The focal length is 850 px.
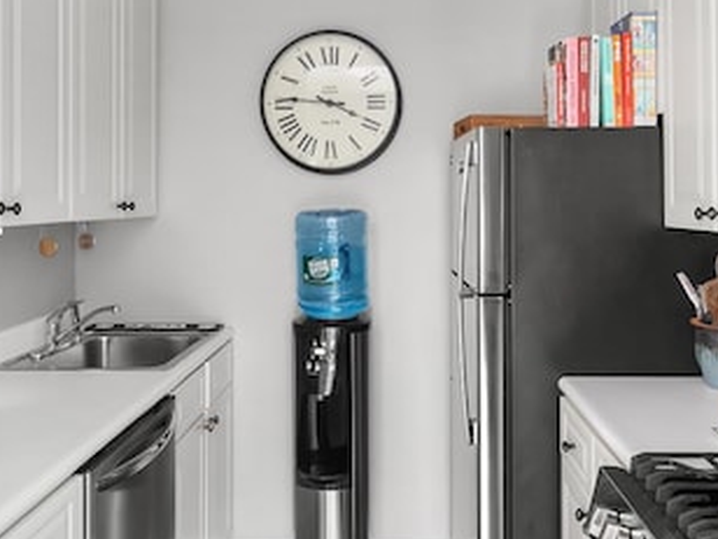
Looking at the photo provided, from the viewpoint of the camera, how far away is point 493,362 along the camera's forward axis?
95.8 inches

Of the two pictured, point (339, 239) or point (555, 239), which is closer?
point (555, 239)

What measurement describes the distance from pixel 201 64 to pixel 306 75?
0.42 m

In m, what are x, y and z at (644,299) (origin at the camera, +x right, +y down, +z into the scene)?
(0.82, 0.09, 2.42)

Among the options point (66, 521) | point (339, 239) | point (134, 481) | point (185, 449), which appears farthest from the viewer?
point (339, 239)

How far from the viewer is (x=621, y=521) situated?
137cm

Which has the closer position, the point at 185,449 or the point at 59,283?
the point at 185,449

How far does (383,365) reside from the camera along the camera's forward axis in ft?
11.1

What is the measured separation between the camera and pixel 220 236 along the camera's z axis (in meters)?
3.41

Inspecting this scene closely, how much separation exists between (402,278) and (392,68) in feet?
2.71

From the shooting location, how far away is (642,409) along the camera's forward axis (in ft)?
6.63

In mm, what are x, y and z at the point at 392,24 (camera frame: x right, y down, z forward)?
(134, -966, 3349)

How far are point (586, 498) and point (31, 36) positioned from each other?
1.87 metres

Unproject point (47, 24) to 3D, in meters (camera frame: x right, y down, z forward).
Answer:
(-0.87, -0.68, 2.39)

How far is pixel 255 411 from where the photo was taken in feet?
11.2

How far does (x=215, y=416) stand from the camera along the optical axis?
3082mm

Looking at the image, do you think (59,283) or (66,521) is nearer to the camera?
(66,521)

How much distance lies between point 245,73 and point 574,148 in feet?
4.94

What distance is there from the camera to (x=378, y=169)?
3.35m

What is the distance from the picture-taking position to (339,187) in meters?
3.37

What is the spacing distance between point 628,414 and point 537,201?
691 mm

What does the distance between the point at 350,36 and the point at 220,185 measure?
30.8 inches

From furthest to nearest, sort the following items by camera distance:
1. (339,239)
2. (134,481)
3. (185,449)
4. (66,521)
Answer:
(339,239), (185,449), (134,481), (66,521)
